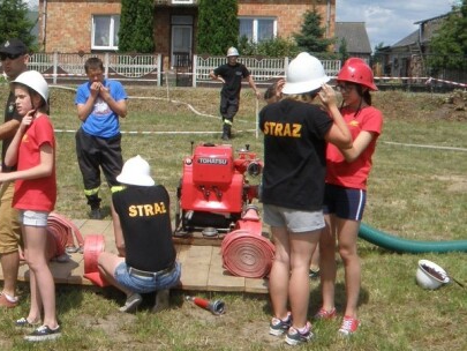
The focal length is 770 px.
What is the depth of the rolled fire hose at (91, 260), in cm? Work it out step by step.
Opposite edges: (92, 234), (97, 286)
Real size: about 38.6 cm
Apparent size = sqrt((97 - 92)^2 + (286 - 234)^2) = 52 px
Depth = focal length * real size / apparent size = 770 * 38.6 / 52 = 571.6 cm
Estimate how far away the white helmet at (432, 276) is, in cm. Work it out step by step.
Opposite edges: (415, 277), (449, 278)
Real size: about 26.3 cm
Apparent size = sqrt((449 - 415)^2 + (278 - 277)^2) = 34 px
Depth = focal length * real size / apparent size = 770 * 26.3 / 34 = 595.6 cm
